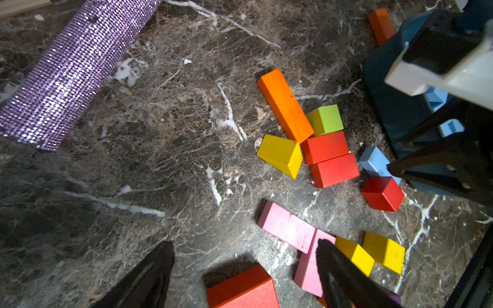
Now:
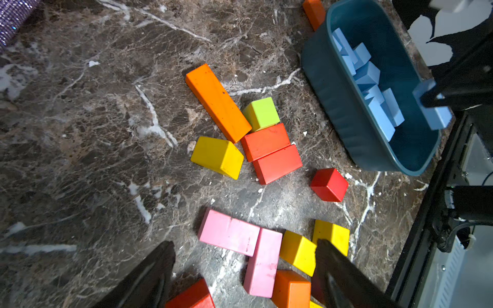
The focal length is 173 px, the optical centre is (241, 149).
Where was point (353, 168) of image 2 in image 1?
[409, 187]
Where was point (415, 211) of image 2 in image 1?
[475, 245]
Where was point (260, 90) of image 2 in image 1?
[322, 97]
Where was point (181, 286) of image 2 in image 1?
[241, 267]
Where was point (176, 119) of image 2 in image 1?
[247, 116]
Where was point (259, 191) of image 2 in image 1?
[314, 193]
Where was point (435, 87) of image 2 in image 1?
moved
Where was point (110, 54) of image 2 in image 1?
[200, 54]
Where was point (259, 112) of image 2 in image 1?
[324, 117]
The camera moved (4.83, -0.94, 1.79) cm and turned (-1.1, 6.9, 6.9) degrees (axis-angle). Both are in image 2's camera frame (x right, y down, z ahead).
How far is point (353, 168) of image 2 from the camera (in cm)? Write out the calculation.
Match in image 1: (409, 187)
Lens distortion: small
Without the rotation = (409, 187) rotated by (1.1, -6.9, -6.9) degrees = (375, 163)
Parallax in x = 375 - 353 = 22 px
Pixels from centre = 375 - 241 = 134 px
Depth = (focal length * move right - pixels from centre * move ahead) / parallax = (173 * 4.83 - 134 * 1.79) / 22 = (835.59 - 239.86) / 22 = 595.73 / 22 = 27.1 cm
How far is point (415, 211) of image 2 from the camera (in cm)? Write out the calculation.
Match in image 1: (475, 245)
Lens distortion: small, but non-square pixels can throw off triangulation
Depth by eye: about 32.4 cm
